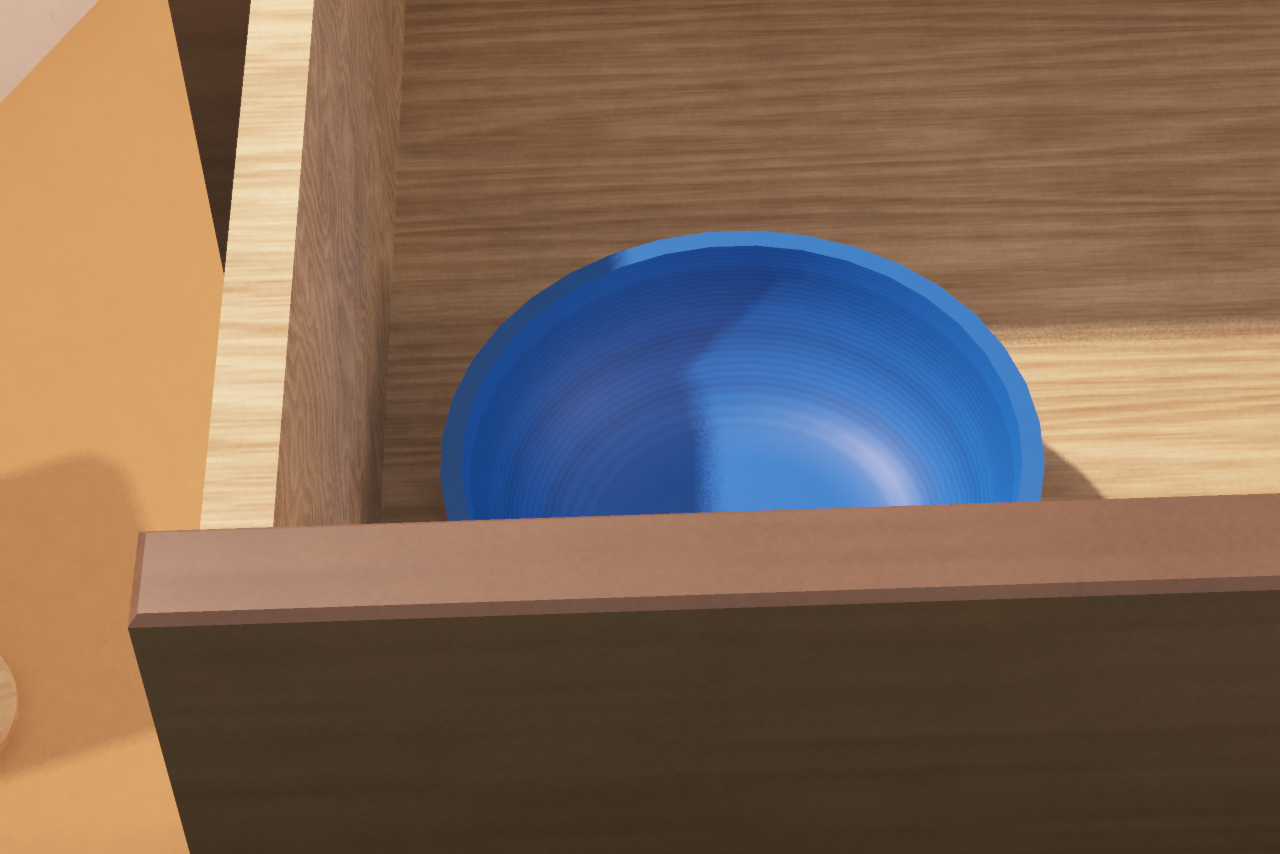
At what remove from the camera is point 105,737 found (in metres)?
1.082

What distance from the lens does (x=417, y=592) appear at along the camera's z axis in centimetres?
30.0

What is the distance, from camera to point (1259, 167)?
0.489m

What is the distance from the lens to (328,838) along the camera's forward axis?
0.330 meters

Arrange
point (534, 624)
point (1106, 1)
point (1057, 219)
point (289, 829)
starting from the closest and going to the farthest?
1. point (534, 624)
2. point (289, 829)
3. point (1057, 219)
4. point (1106, 1)

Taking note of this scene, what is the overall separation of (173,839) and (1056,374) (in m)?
0.650

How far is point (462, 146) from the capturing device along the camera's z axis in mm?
498

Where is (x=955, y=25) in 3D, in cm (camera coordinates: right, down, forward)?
(5.3, -6.7, 51.2)

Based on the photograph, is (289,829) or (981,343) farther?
(981,343)

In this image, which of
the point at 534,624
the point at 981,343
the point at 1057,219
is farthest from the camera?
the point at 1057,219

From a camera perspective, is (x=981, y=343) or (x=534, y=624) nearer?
(x=534, y=624)

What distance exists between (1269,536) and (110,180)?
100.5cm

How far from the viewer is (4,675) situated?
1091 millimetres

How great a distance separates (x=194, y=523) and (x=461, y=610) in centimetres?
85.6

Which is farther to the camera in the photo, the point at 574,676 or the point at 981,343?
the point at 981,343

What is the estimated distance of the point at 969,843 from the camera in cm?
33.3

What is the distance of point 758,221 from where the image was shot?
485 mm

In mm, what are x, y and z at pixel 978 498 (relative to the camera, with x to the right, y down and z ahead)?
(48, 10, 431)

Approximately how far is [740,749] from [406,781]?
0.035 metres

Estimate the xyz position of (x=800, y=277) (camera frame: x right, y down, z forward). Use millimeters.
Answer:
(24, -22, 449)

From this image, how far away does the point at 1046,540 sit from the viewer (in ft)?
0.991

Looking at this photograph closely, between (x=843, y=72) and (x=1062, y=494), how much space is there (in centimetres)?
9.4
